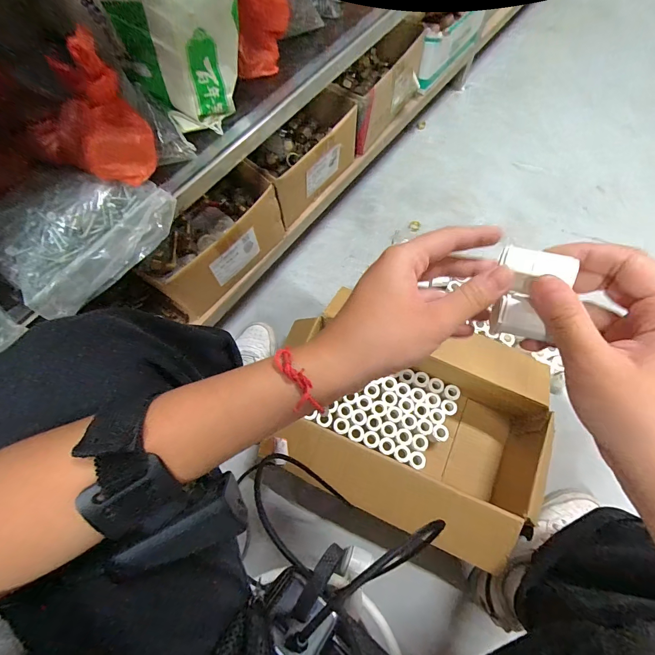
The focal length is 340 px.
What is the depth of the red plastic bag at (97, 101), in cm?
32.6
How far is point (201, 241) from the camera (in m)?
0.487
